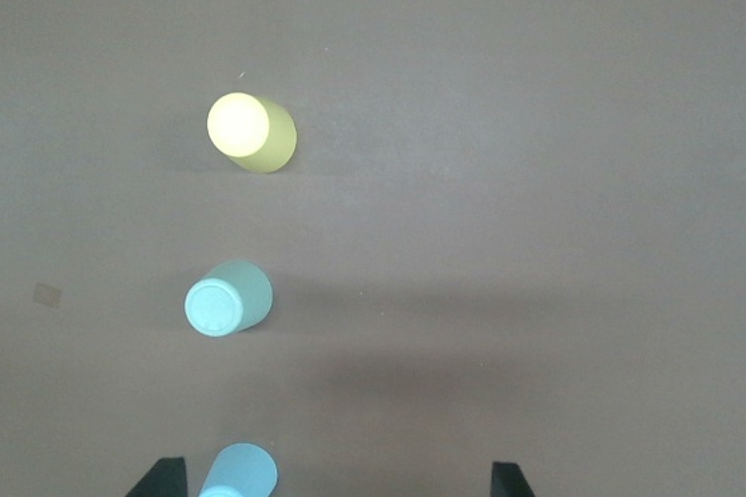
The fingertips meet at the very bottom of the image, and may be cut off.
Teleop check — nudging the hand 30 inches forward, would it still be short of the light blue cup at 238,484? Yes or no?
no
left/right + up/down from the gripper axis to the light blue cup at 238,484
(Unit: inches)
left 5.0; down 7.2
